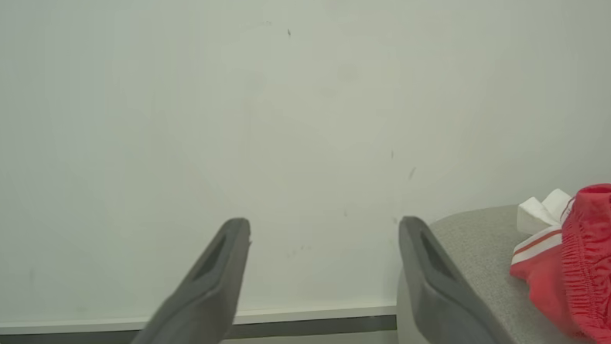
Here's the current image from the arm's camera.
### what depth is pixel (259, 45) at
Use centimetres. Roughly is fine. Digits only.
60

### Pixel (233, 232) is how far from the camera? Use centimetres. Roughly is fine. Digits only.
10

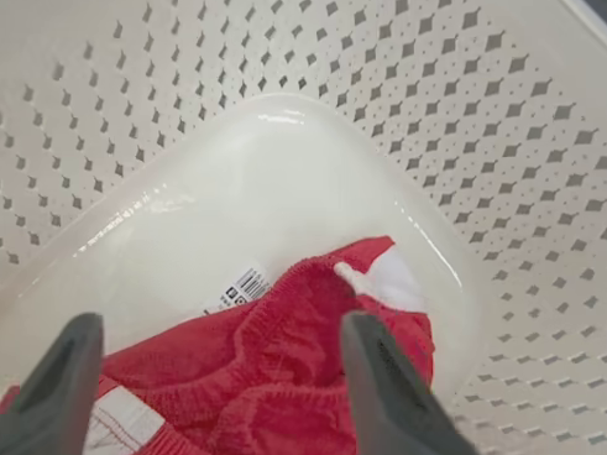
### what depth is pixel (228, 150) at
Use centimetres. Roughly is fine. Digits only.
31

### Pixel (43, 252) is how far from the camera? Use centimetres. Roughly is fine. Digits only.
26

